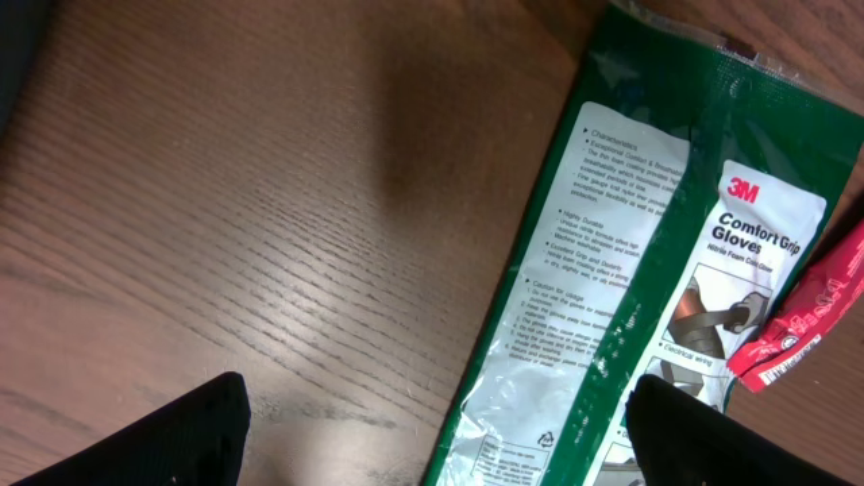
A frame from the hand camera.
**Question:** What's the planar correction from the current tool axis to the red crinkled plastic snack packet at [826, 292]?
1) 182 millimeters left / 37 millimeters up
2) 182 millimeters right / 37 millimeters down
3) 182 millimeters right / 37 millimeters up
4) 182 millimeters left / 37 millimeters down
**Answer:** 2

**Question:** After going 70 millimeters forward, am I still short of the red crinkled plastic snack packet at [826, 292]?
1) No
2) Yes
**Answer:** 2

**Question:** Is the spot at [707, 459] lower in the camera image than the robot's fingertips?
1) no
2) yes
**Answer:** 2

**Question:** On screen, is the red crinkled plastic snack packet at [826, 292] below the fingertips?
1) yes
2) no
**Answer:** 2

